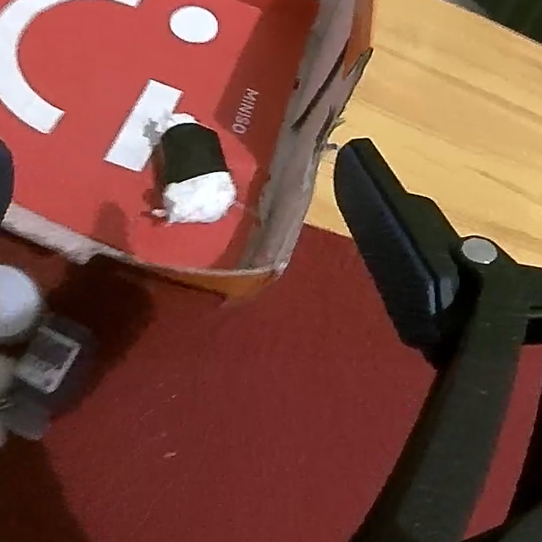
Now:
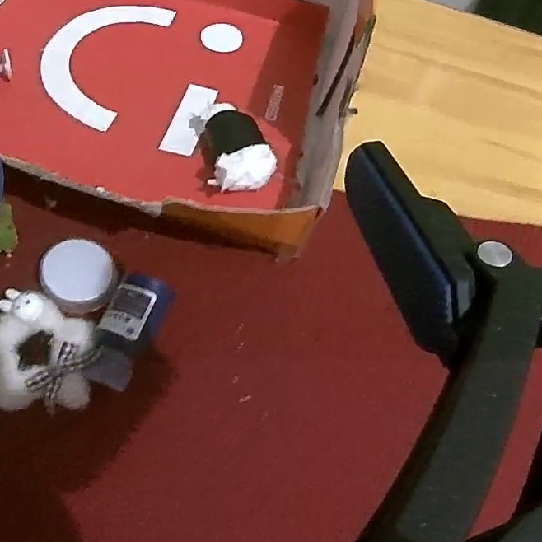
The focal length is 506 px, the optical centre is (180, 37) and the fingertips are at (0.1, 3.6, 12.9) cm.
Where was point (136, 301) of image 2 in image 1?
[56, 350]
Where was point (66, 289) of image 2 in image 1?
out of view
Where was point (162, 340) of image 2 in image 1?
[83, 394]
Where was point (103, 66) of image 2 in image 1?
[55, 51]
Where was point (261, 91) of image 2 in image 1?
[231, 94]
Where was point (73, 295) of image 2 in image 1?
out of view
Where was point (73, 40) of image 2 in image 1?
[25, 18]
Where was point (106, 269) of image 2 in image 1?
[30, 303]
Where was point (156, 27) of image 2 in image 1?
[121, 6]
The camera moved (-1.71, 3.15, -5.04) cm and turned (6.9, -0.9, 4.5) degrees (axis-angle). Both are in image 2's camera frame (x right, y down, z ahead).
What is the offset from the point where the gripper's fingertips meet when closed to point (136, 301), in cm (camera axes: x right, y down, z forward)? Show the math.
Same point in image 1: (56, 350)
Lens distortion: too large to triangulate
Depth ~ 21.2 cm
Right of the camera ~ -2.1 cm
Down from the camera ~ 12.3 cm
Offset = (right, down, depth) - fingertips = (-2.1, 12.3, 21.2) - (0.1, 3.6, 12.9) = (-2.2, 8.7, 8.3) cm
Between the fingers? no
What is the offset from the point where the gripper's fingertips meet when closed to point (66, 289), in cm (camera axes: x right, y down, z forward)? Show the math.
Same point in image 1: out of view, so can't triangulate
Depth ~ 22.1 cm
Right of the camera ~ -5.6 cm
Down from the camera ~ 12.3 cm
Offset = (right, down, depth) - fingertips = (-5.6, 12.3, 22.1) - (0.1, 3.6, 12.9) = (-5.7, 8.7, 9.2) cm
Between the fingers? no
